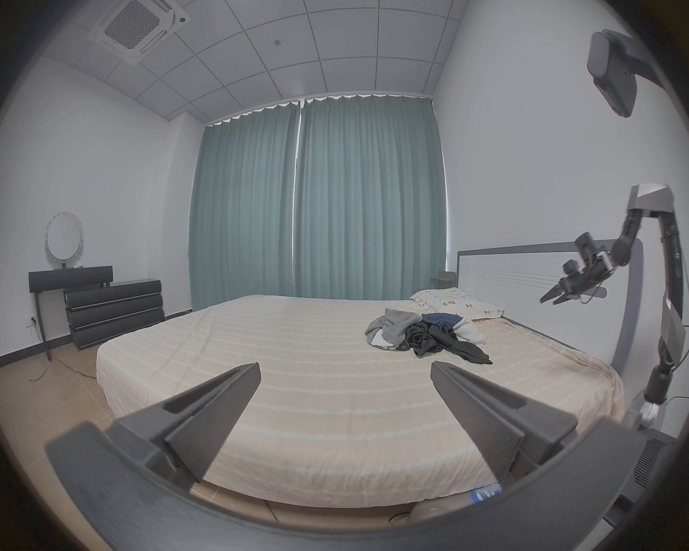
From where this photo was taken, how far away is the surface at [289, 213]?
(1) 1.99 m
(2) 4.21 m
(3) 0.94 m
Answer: (1) 1.99 m
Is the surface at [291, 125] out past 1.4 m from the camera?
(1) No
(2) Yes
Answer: (2) Yes
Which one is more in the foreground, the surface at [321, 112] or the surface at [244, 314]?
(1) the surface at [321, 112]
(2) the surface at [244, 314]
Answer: (2) the surface at [244, 314]
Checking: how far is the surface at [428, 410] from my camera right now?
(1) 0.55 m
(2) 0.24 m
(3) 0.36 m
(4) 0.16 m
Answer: (3) 0.36 m
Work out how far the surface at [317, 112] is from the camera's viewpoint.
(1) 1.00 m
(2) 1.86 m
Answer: (2) 1.86 m
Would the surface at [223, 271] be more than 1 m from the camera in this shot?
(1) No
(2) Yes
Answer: (2) Yes
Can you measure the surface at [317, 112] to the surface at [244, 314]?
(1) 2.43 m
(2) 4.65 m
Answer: (1) 2.43 m
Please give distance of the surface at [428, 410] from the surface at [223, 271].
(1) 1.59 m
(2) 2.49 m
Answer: (2) 2.49 m
